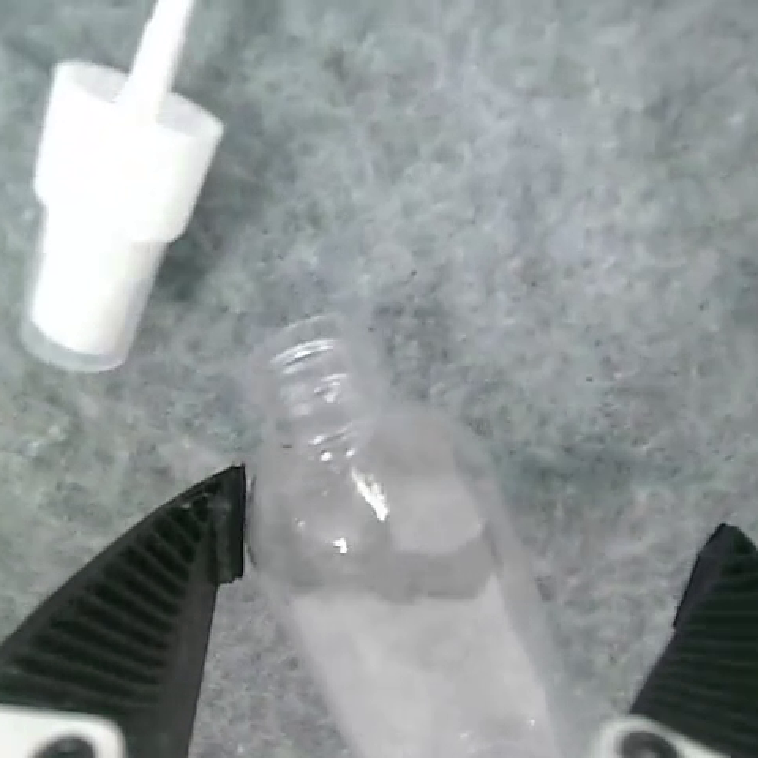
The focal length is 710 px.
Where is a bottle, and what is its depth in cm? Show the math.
Location: (387, 556)
Opposite edges: (274, 601), (505, 513)
Apparent size = √((505 − 274)² + (601 − 513)²) = 247 px
True size ≈ 4.9 cm
Distance = focal length × true size ÷ apparent size = 710 × 4.9 ÷ 247 = 14.1 cm
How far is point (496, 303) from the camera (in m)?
0.126
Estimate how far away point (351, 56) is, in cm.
11.0
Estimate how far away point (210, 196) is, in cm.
12.0
